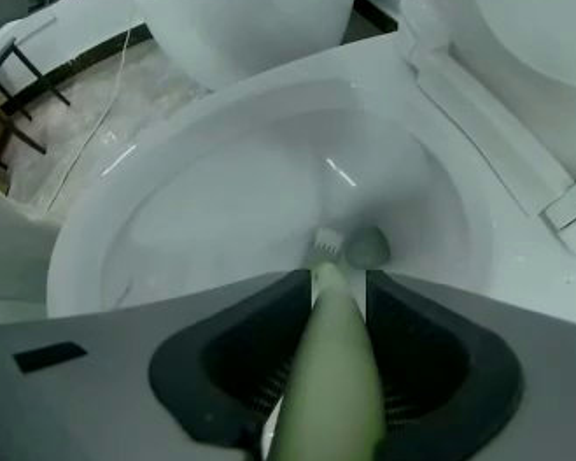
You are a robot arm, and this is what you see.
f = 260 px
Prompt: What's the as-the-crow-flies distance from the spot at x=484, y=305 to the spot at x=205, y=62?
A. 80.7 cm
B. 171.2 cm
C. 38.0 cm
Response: A

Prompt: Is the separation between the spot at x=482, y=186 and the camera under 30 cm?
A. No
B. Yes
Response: B

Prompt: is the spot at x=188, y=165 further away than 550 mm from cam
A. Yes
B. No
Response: B

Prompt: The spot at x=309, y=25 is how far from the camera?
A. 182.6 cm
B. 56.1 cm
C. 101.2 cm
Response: B

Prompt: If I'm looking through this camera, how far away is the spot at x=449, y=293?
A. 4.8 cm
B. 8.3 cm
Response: B

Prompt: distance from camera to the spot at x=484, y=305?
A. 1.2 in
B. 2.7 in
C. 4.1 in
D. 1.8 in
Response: B

